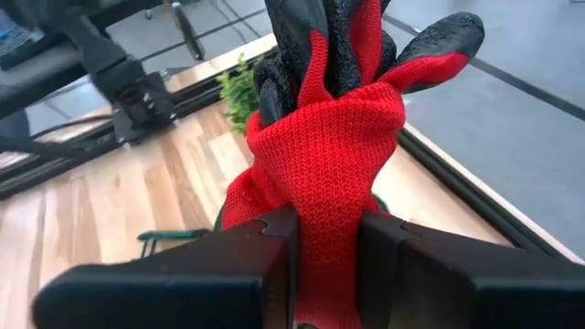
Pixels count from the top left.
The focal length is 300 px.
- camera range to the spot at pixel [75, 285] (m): 0.03
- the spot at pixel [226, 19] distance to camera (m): 2.89
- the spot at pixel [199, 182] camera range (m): 0.51
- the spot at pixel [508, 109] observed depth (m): 1.66
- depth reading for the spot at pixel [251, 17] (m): 2.83
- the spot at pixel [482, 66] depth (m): 1.93
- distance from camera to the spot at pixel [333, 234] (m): 0.08
